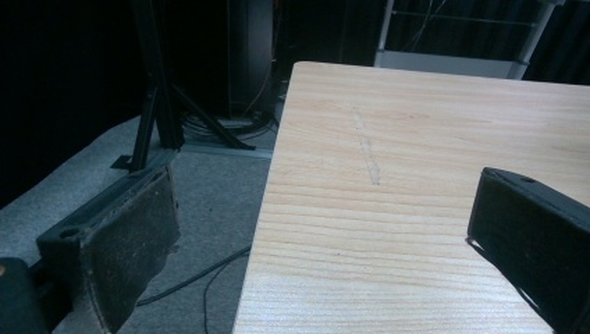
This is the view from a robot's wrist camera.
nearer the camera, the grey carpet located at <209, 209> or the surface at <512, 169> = The surface at <512, 169>
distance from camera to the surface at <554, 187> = 9.5 inches
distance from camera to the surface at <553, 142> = 12.2 inches
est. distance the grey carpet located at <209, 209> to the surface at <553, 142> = 41.3 inches
